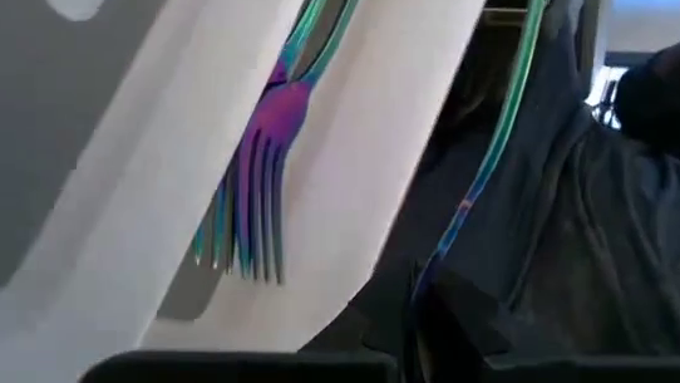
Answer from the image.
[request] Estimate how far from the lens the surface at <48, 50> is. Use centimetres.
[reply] about 11.4 centimetres
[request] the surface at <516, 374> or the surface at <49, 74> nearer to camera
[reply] the surface at <516, 374>
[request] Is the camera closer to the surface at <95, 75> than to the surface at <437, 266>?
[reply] no
